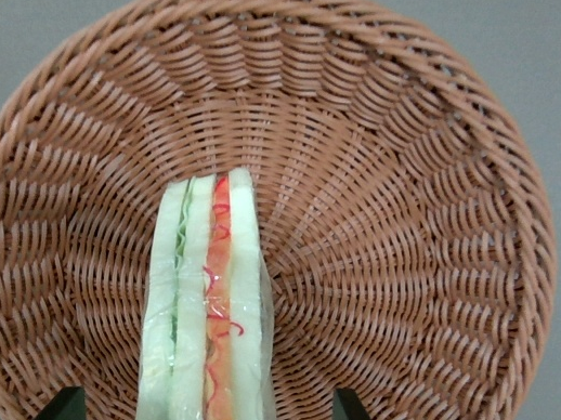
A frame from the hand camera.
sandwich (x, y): x=208, y=353
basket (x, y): x=402, y=211
